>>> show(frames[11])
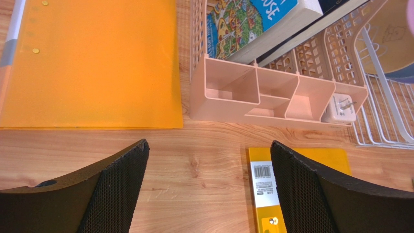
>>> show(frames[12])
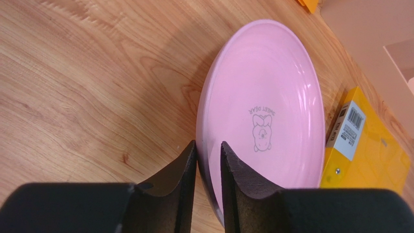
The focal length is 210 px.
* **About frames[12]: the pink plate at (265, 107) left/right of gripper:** right
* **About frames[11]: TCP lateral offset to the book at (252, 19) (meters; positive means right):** 0.06
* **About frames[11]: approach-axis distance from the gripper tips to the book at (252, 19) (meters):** 0.21
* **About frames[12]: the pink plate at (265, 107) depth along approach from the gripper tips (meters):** 0.06
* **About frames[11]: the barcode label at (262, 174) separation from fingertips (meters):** 0.22
